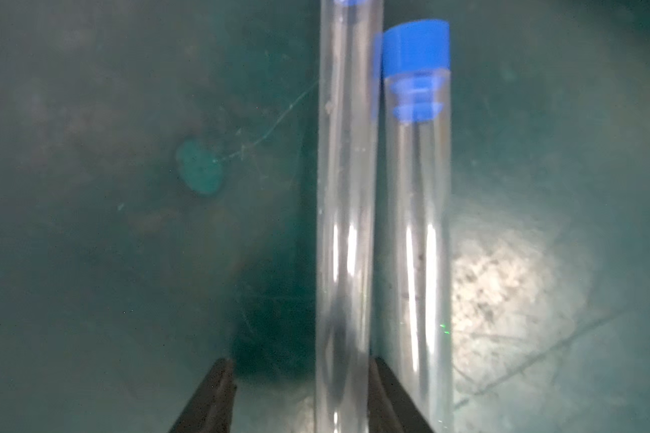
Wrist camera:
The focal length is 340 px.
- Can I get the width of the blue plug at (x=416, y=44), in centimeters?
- Roughly 1.5 centimeters
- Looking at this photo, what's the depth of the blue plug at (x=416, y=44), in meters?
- Roughly 0.079 meters
